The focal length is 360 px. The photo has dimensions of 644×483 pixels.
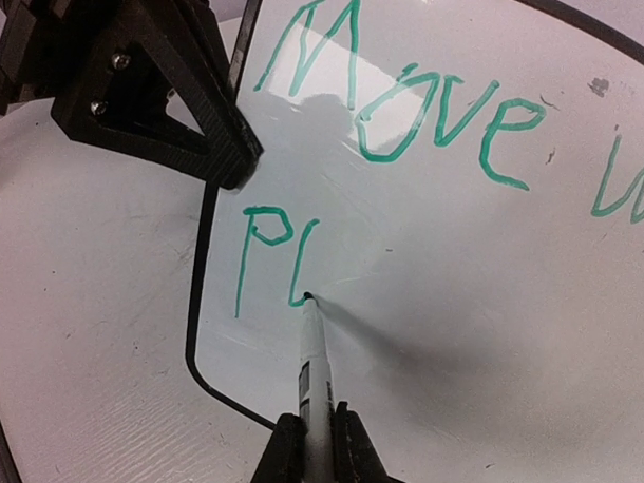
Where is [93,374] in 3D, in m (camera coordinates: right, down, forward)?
(-0.150, 0.088, 0.196)

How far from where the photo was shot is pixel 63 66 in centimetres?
10.0

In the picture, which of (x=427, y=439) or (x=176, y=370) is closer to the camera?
(x=427, y=439)

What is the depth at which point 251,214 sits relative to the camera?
5.11 inches

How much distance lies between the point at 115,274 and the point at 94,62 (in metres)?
0.180

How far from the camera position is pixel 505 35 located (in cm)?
8.3

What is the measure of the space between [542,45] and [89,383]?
0.284 meters

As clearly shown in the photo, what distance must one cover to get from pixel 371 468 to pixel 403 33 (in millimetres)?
112

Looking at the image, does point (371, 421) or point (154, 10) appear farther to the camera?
point (371, 421)

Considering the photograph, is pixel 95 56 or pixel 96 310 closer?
pixel 95 56

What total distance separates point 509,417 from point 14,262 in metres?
0.361

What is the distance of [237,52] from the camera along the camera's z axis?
0.111m

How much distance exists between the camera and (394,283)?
0.120 meters

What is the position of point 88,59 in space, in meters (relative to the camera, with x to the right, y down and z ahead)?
(-0.083, -0.066, 0.100)

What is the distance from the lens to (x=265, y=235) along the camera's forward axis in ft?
0.429

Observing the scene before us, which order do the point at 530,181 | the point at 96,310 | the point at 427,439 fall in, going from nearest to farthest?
the point at 530,181, the point at 427,439, the point at 96,310

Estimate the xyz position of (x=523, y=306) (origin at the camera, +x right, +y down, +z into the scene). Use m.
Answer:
(0.066, 0.021, 0.106)

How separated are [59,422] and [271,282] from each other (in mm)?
186

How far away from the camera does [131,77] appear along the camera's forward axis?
0.113m

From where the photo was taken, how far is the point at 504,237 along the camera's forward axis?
0.335 ft

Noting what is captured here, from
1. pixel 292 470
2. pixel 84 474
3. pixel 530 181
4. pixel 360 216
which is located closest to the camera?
pixel 292 470

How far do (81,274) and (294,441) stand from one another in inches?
9.41

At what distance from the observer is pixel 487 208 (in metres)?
0.101
